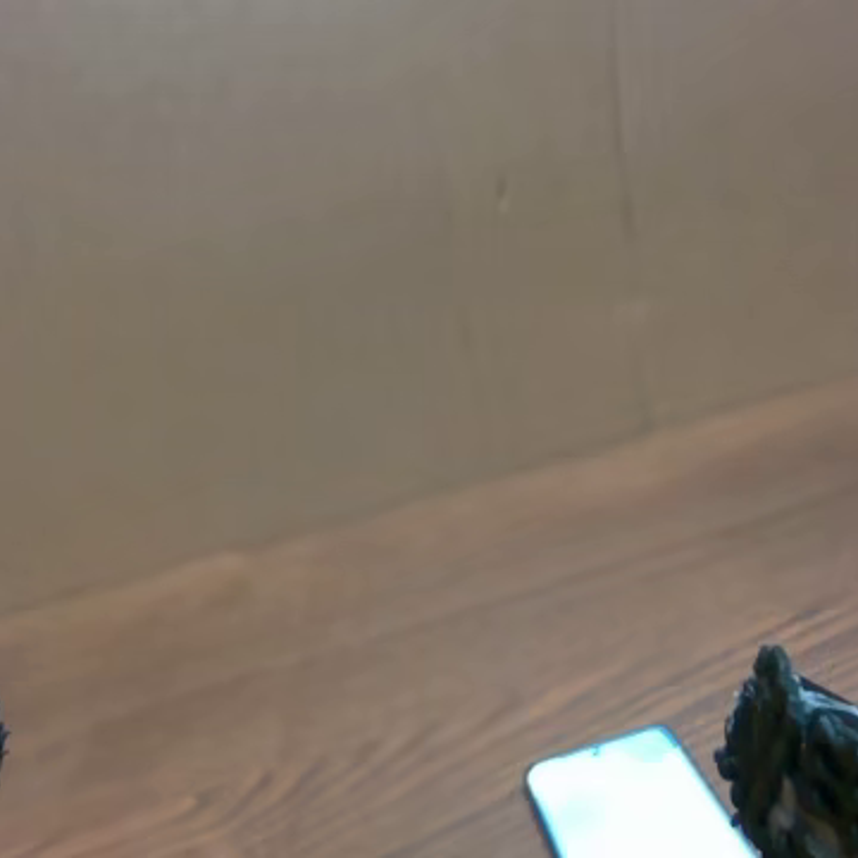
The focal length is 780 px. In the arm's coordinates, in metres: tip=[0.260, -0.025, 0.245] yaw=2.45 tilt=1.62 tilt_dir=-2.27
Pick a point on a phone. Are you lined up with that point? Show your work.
Phone: at (628, 806)
Going straight down, the gripper lands: below the picture
Gap right in the picture ~ 0.065 m
Gap up in the picture ~ 0.181 m
Picture right, in the arm's axes = (cos(yaw), sin(yaw)) = (cos(2.45), sin(2.45)) = (-0.770, 0.638)
Picture up, in the arm's axes = (-sin(yaw), cos(yaw)) = (-0.638, -0.770)
Move = gap right * picture right + gap up * picture up = 0.065 * (-0.770, 0.638) + 0.181 * (-0.638, -0.770) = (-0.166, -0.098) m
Goal = tip + move = (0.260, -0.025) + (-0.166, -0.098) = (0.094, -0.123) m
Length of the move = sqrt((-0.166)**2 + (-0.098)**2) = 0.193 m
Lined up (within 0.02 m)? 0.193 >= 0.02, so no
